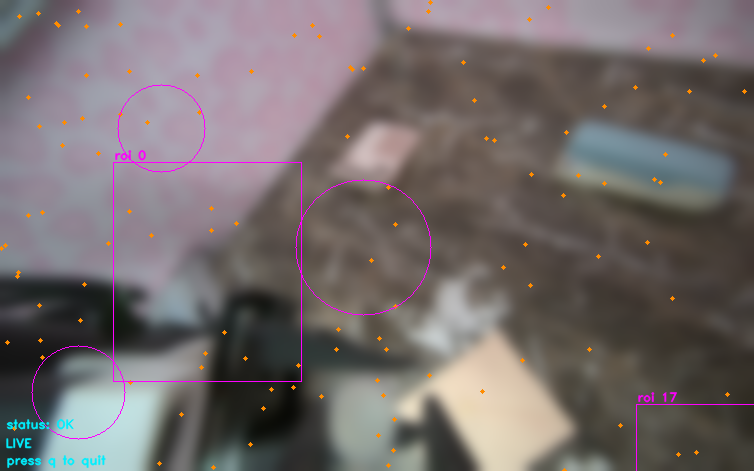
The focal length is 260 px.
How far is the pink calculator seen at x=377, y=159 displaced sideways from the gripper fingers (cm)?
1.1 to the right

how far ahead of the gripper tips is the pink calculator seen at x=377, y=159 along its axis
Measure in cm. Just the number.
42.8

